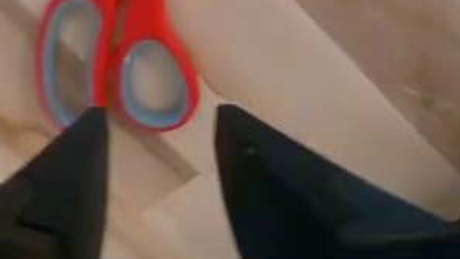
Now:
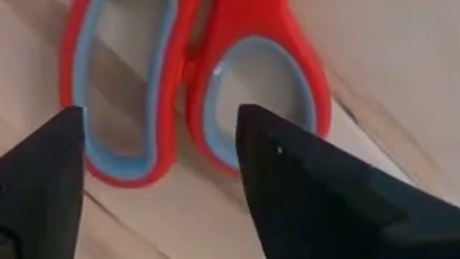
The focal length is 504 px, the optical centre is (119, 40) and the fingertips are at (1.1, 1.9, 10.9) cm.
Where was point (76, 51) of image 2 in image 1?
[45, 48]
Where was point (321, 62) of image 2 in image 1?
[189, 55]
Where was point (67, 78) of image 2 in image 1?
[40, 64]
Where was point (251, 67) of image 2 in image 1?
[150, 58]
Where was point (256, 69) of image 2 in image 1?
[152, 59]
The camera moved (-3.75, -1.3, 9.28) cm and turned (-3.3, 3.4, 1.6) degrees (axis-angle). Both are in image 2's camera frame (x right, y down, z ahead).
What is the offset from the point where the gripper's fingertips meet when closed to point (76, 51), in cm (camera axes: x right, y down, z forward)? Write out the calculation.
Match in image 1: (45, 48)
Lens distortion: small
With the camera's turn undone = (45, 48) rotated by (3.3, -3.4, -1.6) degrees = (14, 21)
Disparity in x = 14 - 76 = -62 px
Pixels from centre = 14 - 119 = -105 px
Depth = (focal length · move right - pixels from centre · move ahead) / disparity = (504 · (-3.75) - (-105) · 9.28) / (-62) = (-1890 - (-974.4)) / (-62) = -915.6 / (-62) = 14.8 cm
Right of the camera = (x - centre x) · depth / focal length = (76 - 119) · 14.8 / 504 = -1.3 cm
Down from the camera = (y - centre y) · depth / focal length = (51 - 40) · 14.8 / 504 = 0.3 cm
From the fingertips = (right, down, depth) - fingertips = (-1.3, 0.3, 14.8) - (1.1, 1.9, 10.9) = (-2.4, -1.6, 3.9) cm
Would the fingertips close on that exact spot? no
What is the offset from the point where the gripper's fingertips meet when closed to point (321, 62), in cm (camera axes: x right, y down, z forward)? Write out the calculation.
Match in image 1: (189, 55)
Lens distortion: small
With the camera's turn undone = (189, 55) rotated by (3.3, -3.4, -1.6) degrees = (159, 24)
Disparity in x = 159 - 321 = -162 px
Pixels from centre = 159 - 119 = 40 px
Depth = (focal length · move right - pixels from centre · move ahead) / disparity = (504 · (-3.75) - 40 · 9.28) / (-162) = (-1890 - 371.2) / (-162) = -2261.2 / (-162) = 14.0 cm
Right of the camera = (x - centre x) · depth / focal length = (321 - 119) · 14.0 / 504 = 5.6 cm
Down from the camera = (y - centre y) · depth / focal length = (62 - 40) · 14.0 / 504 = 0.6 cm
From the fingertips = (right, down, depth) - fingertips = (5.6, 0.6, 14.0) - (1.1, 1.9, 10.9) = (4.5, -1.3, 3.1) cm
Would the fingertips close on that exact spot? no
